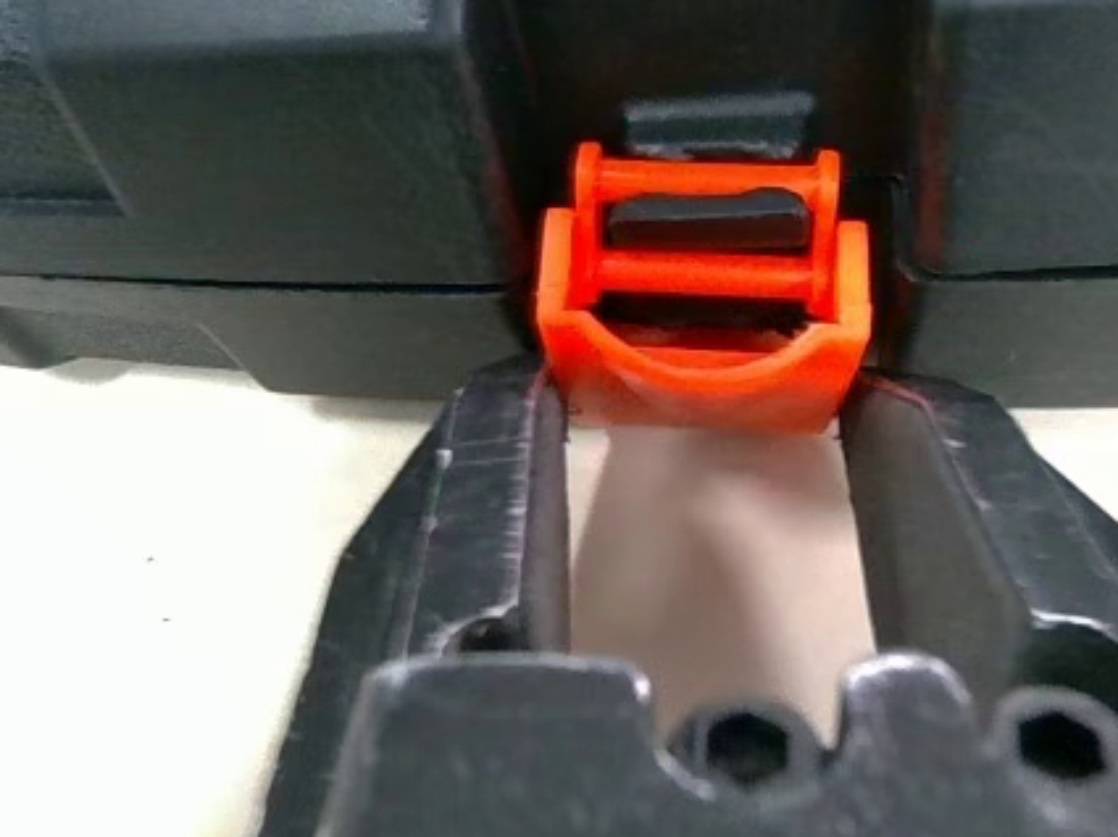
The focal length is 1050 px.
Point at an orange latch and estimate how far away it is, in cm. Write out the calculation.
Position in the image: (624, 372)
Edge pixels: (540, 282), (869, 293)
Size in the image = √((869 - 540)² + (293 - 282)²) = 329 px
True size ≈ 2.7 cm
Depth = focal length · true size / size in the image = 1050 · 2.7 / 329 = 8.6 cm
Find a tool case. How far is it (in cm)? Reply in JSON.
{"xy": [219, 43], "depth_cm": 7.6}
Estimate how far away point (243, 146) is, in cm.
8.3
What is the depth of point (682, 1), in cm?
7.9
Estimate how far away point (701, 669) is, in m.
0.108
